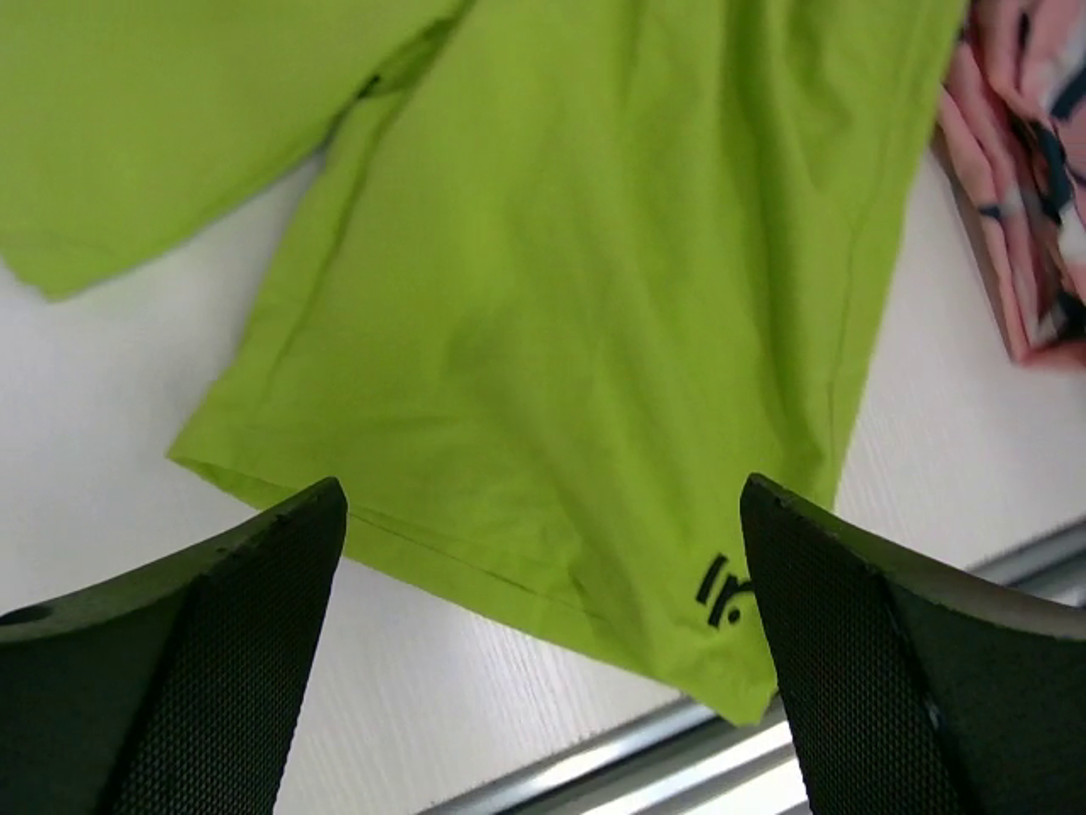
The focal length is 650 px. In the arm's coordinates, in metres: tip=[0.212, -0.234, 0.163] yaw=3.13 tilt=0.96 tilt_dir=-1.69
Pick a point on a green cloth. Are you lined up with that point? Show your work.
Green cloth: at (574, 289)
Spot straight below the gripper: (494, 477)
Gap right in the picture ≈ 0.036 m
Gap up in the picture ≈ 0.086 m
Picture right, in the arm's axes = (cos(yaw), sin(yaw)) = (cos(3.13), sin(3.13)) = (-1.000, 0.012)
Picture up, in the arm's axes = (-sin(yaw), cos(yaw)) = (-0.012, -1.000)
Move = gap right × picture right + gap up × picture up = 0.036 × (-1.000, 0.012) + 0.086 × (-0.012, -1.000) = (-0.037, -0.086) m
Goal = tip + move = (0.212, -0.234) + (-0.037, -0.086) = (0.175, -0.320) m
Length of the move = √((-0.037)² + (-0.086)²) = 0.094 m
Lined up (within 0.02 m)? 0.094 ≥ 0.02, so no
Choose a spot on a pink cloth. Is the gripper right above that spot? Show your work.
Pink cloth: at (1012, 106)
Spot straight below the gripper: (494, 477)
Gap right in the picture ≈ 0.261 m
Gap up in the picture ≈ 0.186 m
Picture right, in the arm's axes = (cos(yaw), sin(yaw)) = (cos(3.13), sin(3.13)) = (-1.000, 0.012)
Picture up, in the arm's axes = (-sin(yaw), cos(yaw)) = (-0.012, -1.000)
Move = gap right × picture right + gap up × picture up = 0.261 × (-1.000, 0.012) + 0.186 × (-0.012, -1.000) = (-0.263, -0.183) m
Goal = tip + move = (0.212, -0.234) + (-0.263, -0.183) = (-0.051, -0.417) m
Length of the move = √((-0.263)² + (-0.183)²) = 0.320 m
Lined up (within 0.02 m)? 0.320 ≥ 0.02, so no
